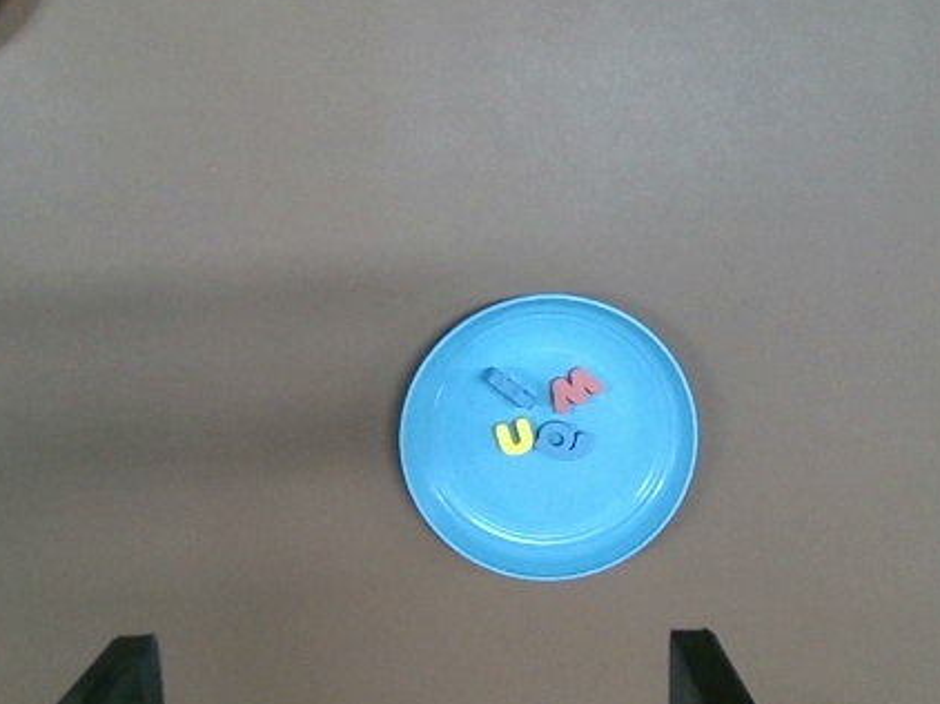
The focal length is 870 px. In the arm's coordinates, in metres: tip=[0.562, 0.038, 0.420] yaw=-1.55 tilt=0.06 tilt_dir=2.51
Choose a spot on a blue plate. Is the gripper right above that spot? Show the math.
Blue plate: at (555, 511)
Where the gripper would land: (475, 320)
Gap right in the image: about 0.053 m
Gap up in the image: about -0.137 m
Image right, in the arm's axes = (cos(yaw), sin(yaw)) = (cos(-1.55), sin(-1.55)) = (0.021, -1.000)
Image up, in the arm's axes = (-sin(yaw), cos(yaw)) = (1.000, 0.021)
Move = gap right * image right + gap up * image up = 0.053 * (0.021, -1.000) + (-0.137) * (1.000, 0.021) = (-0.136, -0.056) m
Goal = tip + move = (0.562, 0.038) + (-0.136, -0.056) = (0.426, -0.018) m
Length of the move = sqrt((-0.136)^2 + (-0.056)^2) = 0.147 m
Lined up (within 0.02 m)? 0.147 >= 0.02, so no
